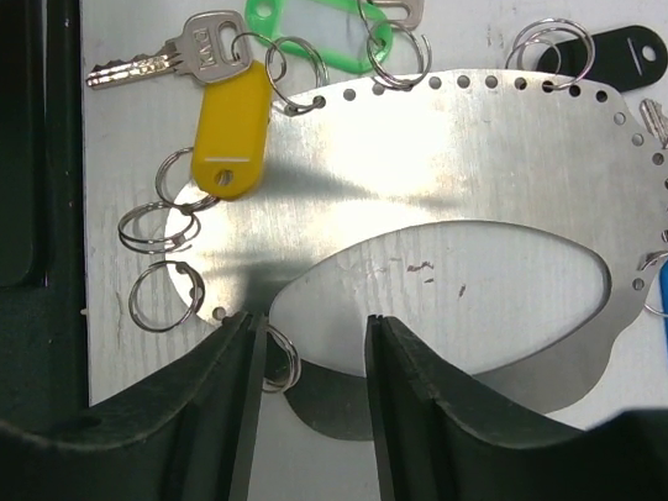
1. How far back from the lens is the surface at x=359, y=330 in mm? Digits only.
176
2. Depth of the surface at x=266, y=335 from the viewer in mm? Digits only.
168
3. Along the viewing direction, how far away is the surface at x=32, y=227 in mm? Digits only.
160
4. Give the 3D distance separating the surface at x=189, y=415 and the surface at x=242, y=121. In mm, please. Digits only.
112
